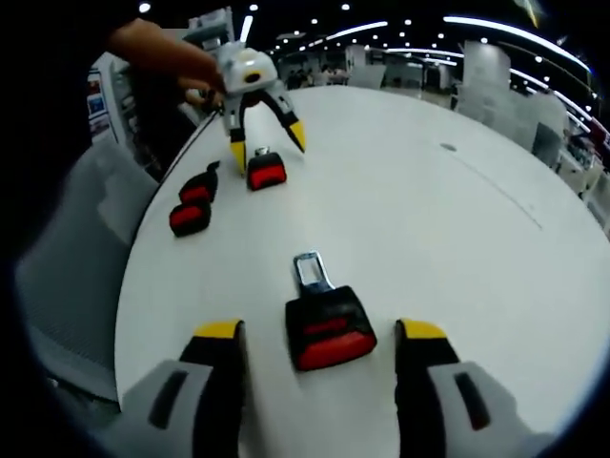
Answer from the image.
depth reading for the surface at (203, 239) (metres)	0.203
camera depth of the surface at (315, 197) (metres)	0.234
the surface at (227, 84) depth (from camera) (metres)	0.201
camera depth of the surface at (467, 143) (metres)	0.362
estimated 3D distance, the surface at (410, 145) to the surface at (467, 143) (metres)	0.219
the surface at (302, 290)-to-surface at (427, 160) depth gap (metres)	0.153
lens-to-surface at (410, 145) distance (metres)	0.332
